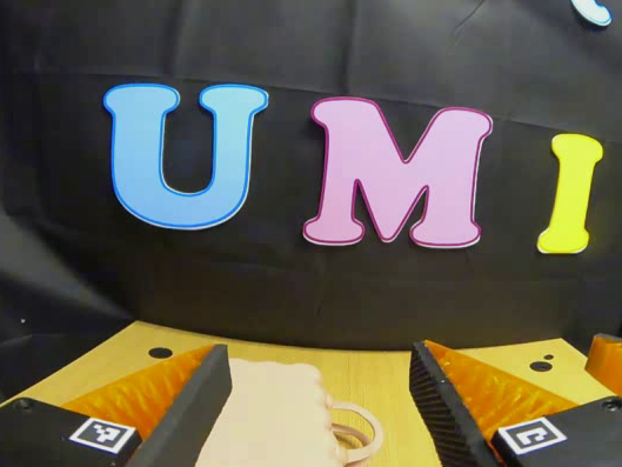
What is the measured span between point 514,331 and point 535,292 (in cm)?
12.6

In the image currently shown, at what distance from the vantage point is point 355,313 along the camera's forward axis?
2.671ft

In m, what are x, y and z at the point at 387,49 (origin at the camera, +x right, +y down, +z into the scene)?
(0.146, -0.395, 0.643)

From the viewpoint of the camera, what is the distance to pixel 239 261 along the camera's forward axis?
77.5 centimetres

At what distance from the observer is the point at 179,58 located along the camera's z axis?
64.6 centimetres

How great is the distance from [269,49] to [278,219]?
1.224 ft

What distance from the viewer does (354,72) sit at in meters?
0.657

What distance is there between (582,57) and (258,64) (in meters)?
0.743

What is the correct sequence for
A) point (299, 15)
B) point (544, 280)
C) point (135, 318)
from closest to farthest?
1. point (299, 15)
2. point (544, 280)
3. point (135, 318)

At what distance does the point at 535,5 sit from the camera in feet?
1.975

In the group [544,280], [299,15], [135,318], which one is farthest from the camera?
[135,318]

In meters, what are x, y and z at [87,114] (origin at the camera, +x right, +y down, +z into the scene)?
(-0.481, -0.264, 0.674)

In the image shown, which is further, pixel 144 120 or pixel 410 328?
pixel 410 328

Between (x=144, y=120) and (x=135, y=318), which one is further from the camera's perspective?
(x=135, y=318)

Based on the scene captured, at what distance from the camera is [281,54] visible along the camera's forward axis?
0.649 metres

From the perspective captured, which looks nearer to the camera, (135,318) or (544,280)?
(544,280)

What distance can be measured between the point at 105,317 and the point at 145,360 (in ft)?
0.829

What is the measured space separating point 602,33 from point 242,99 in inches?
35.23

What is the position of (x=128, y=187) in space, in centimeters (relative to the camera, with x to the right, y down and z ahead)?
(-37.2, -9.4, 71.2)

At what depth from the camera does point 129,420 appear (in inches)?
3.62

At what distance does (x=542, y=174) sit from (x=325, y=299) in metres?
0.555

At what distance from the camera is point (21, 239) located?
0.762 metres

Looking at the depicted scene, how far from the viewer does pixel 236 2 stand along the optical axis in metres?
0.620
